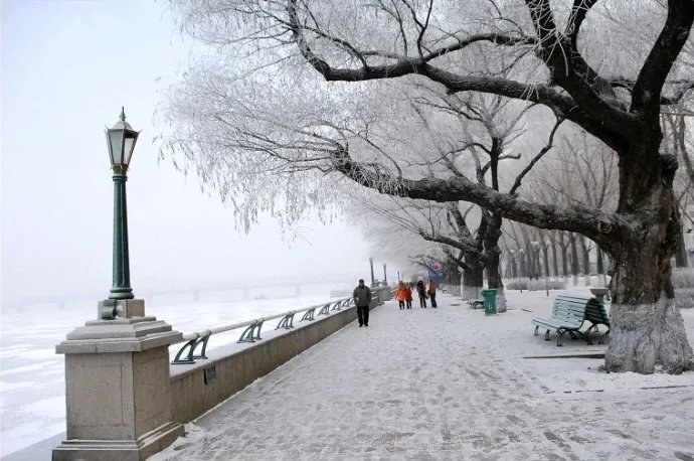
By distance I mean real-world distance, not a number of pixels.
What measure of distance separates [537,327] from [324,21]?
9213 mm

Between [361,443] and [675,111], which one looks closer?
[361,443]

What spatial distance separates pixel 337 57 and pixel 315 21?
111 centimetres

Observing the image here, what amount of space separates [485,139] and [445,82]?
14.5 meters

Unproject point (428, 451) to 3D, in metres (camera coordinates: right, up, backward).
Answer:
(0.80, -2.14, -5.41)

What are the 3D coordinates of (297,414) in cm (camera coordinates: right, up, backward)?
(-65, -239, -725)

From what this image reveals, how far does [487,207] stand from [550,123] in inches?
804

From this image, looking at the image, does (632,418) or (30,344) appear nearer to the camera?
(632,418)

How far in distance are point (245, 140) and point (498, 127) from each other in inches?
498

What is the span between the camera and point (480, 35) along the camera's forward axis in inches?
352

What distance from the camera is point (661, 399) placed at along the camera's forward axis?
6.93m

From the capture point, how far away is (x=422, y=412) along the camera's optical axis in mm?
6961

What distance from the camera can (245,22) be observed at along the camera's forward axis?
326 inches

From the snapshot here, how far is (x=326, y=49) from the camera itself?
8.92 m

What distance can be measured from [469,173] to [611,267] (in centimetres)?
2085

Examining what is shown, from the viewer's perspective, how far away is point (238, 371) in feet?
29.7

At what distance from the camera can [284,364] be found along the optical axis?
11.9m

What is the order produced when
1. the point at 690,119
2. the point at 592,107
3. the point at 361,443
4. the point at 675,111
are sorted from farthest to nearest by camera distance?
the point at 690,119
the point at 675,111
the point at 592,107
the point at 361,443

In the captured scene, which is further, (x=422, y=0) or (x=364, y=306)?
(x=364, y=306)

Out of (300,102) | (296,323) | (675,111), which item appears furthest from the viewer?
(675,111)

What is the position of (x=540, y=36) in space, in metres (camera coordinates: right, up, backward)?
(2.59, 2.59, -7.45)

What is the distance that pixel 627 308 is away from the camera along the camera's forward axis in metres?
8.41

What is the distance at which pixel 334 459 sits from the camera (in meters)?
5.31
